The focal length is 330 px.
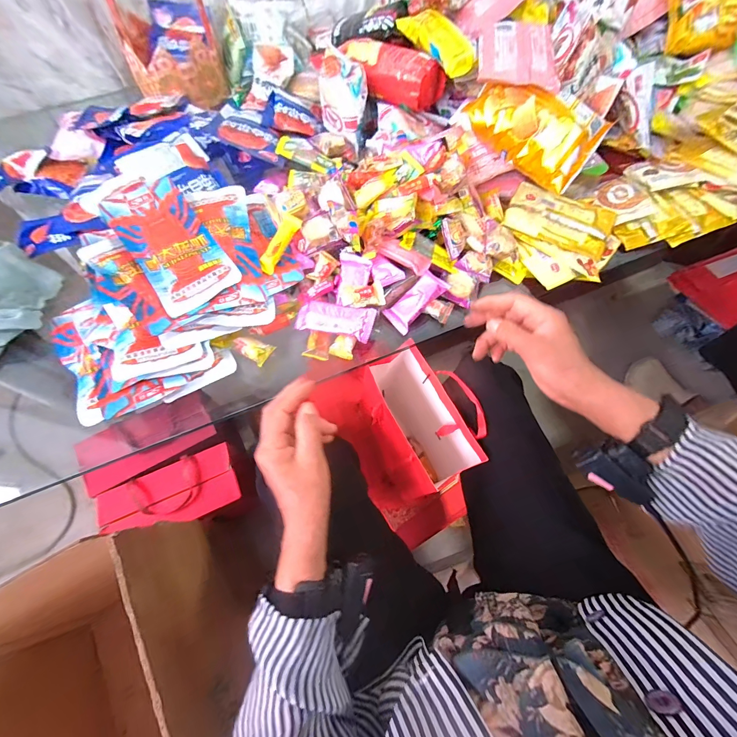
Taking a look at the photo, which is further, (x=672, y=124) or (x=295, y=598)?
(x=672, y=124)

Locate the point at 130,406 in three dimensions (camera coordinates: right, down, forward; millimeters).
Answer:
(-278, 46, 385)

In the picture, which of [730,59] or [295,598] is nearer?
[295,598]

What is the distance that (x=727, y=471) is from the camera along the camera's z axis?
27.8 centimetres

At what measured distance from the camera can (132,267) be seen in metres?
0.428

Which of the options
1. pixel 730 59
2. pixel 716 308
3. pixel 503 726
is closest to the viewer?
pixel 503 726

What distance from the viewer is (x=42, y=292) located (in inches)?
19.19

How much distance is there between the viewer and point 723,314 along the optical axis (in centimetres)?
78.2

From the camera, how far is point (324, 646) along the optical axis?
286 millimetres

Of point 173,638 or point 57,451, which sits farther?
point 57,451

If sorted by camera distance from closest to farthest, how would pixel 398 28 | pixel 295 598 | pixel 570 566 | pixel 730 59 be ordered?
pixel 295 598 → pixel 570 566 → pixel 398 28 → pixel 730 59

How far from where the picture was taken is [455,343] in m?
0.539

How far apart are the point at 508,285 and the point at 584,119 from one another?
0.743 feet

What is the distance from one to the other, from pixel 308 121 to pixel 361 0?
1.229 ft

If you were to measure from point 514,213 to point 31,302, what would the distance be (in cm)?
72.0

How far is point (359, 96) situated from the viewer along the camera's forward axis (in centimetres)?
52.2

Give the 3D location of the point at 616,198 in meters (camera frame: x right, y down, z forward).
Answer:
(0.377, -0.257, 0.509)

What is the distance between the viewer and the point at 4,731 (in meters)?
0.513

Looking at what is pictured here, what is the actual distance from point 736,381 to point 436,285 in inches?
25.10

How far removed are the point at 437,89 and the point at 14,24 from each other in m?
0.742

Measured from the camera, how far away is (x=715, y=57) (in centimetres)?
59.3

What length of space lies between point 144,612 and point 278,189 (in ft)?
1.983

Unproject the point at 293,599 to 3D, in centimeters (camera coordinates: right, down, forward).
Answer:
(-6.5, 20.2, 28.4)
